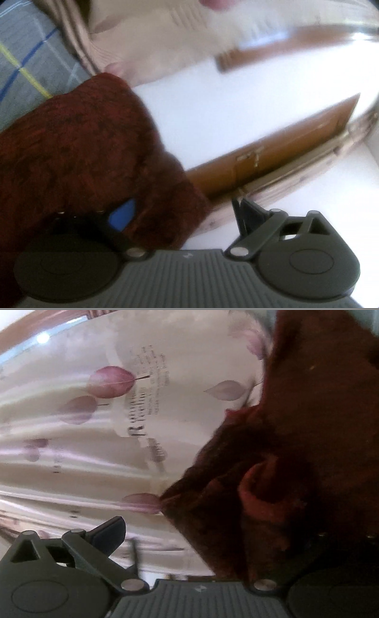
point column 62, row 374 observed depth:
486 millimetres.
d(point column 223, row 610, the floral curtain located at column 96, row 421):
541 millimetres.
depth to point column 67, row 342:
428 millimetres.
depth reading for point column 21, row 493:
720 millimetres.
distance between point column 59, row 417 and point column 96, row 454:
218 millimetres.
